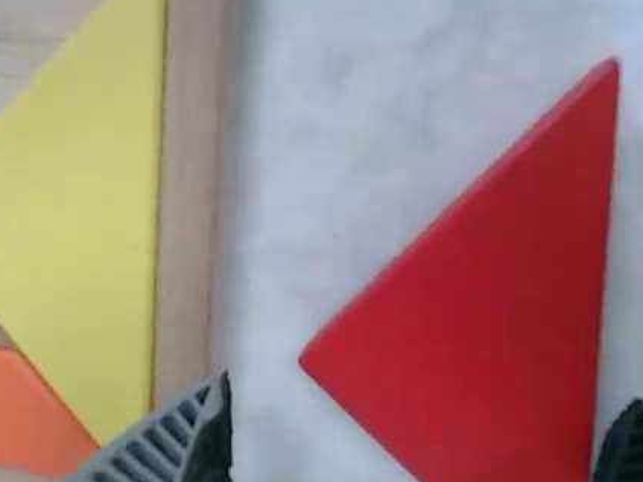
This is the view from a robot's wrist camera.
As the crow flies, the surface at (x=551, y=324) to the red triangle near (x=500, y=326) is 0.8cm.
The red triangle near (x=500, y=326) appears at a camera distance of 12.2cm.
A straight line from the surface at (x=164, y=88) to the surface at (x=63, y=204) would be 3.0cm long.
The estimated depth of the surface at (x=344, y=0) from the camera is 12.0cm.
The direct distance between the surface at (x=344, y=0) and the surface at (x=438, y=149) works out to 3.0cm.
